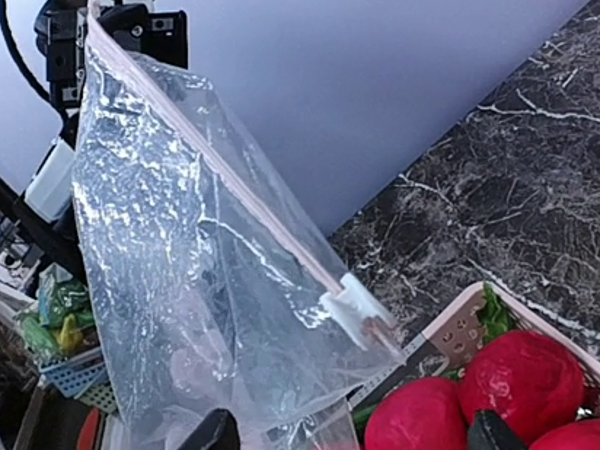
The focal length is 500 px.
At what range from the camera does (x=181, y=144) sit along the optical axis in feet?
0.541

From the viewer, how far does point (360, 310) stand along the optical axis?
128 mm

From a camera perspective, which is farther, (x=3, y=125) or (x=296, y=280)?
(x=3, y=125)

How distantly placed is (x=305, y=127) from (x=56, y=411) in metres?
3.684

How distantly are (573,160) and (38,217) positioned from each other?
25.29 inches

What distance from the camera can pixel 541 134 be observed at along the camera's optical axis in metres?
0.555

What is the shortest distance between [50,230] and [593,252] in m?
0.616

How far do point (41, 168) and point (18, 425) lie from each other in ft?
12.027

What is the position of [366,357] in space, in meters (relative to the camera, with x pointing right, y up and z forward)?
(0.017, -0.036, 0.131)

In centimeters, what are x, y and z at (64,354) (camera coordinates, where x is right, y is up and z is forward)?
(-42.2, -23.5, 81.1)

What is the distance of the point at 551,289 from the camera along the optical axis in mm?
404

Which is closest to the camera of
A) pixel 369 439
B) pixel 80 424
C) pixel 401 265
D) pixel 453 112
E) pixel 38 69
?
pixel 369 439

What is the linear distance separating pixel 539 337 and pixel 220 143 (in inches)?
8.49

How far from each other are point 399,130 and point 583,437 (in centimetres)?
62.6

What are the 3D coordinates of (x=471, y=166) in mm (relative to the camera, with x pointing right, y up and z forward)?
(223, 75, 621)

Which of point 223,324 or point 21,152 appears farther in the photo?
point 21,152

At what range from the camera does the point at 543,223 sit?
461mm

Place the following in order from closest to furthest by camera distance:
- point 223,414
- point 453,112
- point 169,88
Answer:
point 223,414 < point 169,88 < point 453,112

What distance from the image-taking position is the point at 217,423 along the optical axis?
90 millimetres

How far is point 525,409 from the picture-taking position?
0.777ft

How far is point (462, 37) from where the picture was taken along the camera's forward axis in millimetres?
715

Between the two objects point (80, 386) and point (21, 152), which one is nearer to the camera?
point (21, 152)

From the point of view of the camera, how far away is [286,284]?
0.144 m
